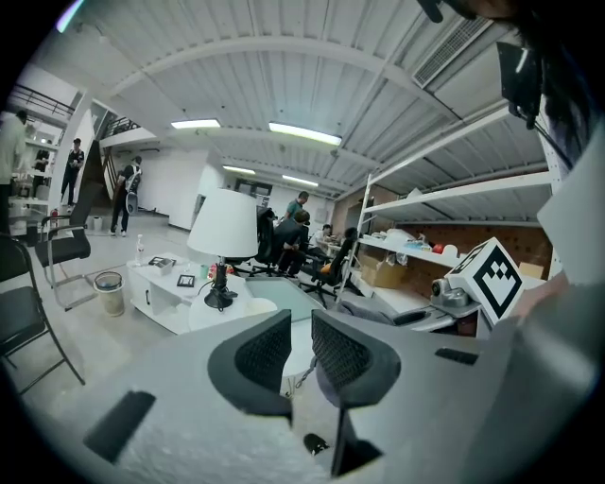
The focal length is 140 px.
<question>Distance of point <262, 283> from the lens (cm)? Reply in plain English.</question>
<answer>Seen from the camera, point <262, 283> lies at a depth of 67 cm.</answer>
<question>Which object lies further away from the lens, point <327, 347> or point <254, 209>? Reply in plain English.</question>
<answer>Of point <327, 347> and point <254, 209>, the one with the larger depth is point <254, 209>.</answer>
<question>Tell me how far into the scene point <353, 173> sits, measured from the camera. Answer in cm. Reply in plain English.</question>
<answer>Point <353, 173> has a depth from the camera of 373 cm.</answer>
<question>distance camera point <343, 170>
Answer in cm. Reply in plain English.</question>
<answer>The camera sees point <343, 170> at a depth of 371 cm.</answer>
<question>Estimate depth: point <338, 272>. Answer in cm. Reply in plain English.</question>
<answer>In this image, the depth of point <338, 272> is roughly 187 cm.</answer>
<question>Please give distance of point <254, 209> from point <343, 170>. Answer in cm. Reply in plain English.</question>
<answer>The real-world distance between point <254, 209> and point <343, 170> is approximately 402 cm.</answer>
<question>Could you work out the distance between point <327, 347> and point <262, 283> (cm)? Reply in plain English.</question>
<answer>The distance separating point <327, 347> and point <262, 283> is roughly 64 cm.</answer>
